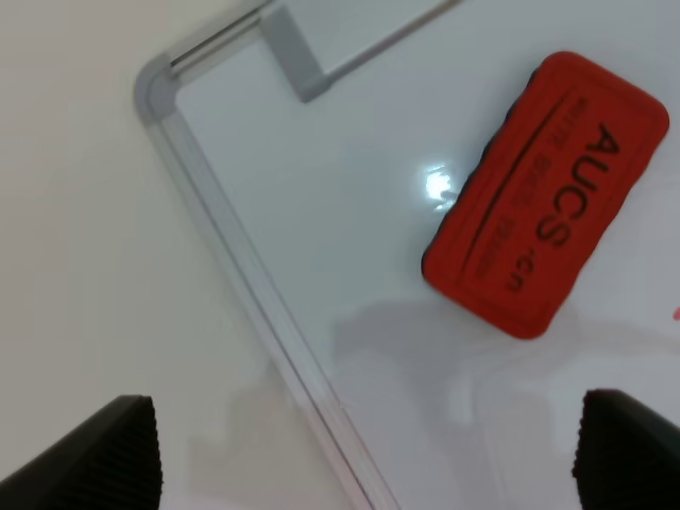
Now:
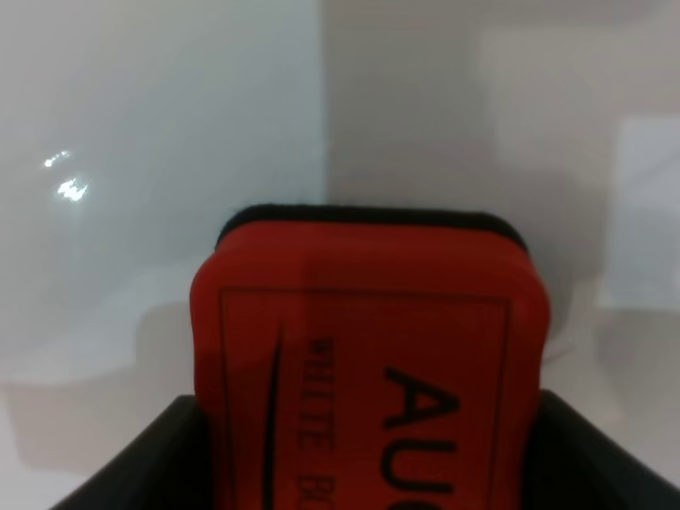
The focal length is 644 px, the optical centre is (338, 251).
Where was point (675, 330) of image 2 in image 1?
out of view
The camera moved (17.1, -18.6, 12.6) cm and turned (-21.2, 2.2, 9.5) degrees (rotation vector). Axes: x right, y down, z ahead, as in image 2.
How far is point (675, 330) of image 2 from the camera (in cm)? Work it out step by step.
Same point in image 1: out of view, so can't triangulate
Depth: about 11.4 cm
